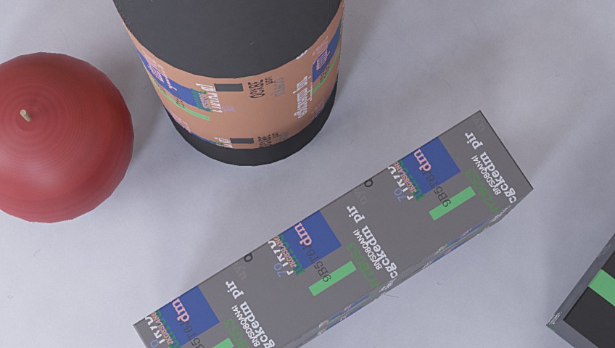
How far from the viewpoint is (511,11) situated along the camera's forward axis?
57.7cm

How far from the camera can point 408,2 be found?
57.8 cm

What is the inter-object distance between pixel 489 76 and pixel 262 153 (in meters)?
0.124

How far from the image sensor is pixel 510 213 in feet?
1.825

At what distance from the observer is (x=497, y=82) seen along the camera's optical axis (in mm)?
569

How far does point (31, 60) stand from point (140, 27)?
14.3 cm

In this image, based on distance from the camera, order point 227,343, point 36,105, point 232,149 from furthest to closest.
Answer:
point 232,149
point 36,105
point 227,343

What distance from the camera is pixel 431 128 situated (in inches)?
22.23

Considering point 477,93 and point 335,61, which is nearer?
point 335,61

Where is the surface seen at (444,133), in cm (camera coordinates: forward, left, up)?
(47.6, -5.7, 1.7)

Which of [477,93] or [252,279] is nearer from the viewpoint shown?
[252,279]

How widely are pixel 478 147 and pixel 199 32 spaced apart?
16.0 centimetres

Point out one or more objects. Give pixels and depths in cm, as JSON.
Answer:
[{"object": "box", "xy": [349, 248], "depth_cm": 46.6}]

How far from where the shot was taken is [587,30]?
22.63 inches

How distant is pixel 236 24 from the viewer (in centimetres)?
35.2

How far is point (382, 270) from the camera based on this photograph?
0.464m

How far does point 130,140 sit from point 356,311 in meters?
0.134

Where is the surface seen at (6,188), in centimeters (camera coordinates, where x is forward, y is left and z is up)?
(49.7, 13.1, -0.6)
